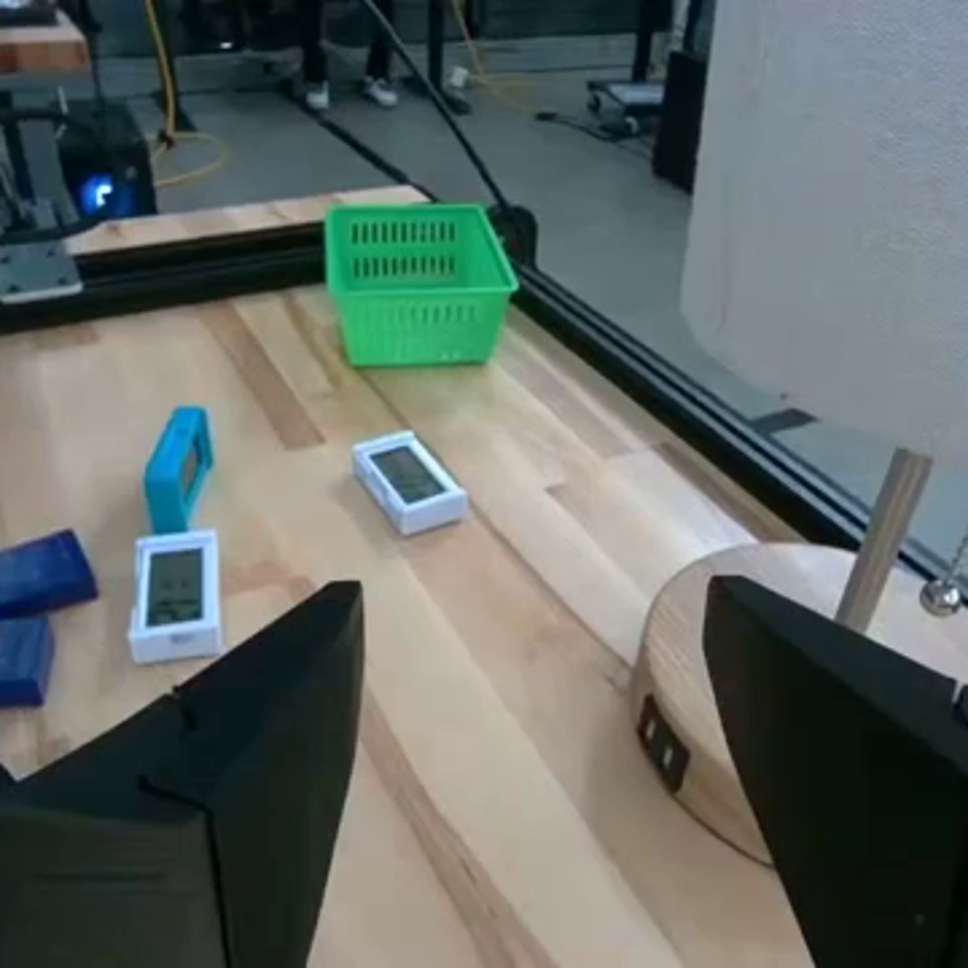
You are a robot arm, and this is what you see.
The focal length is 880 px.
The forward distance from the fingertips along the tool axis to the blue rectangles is 9 inches.
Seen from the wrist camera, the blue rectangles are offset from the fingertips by 8 inches to the left.
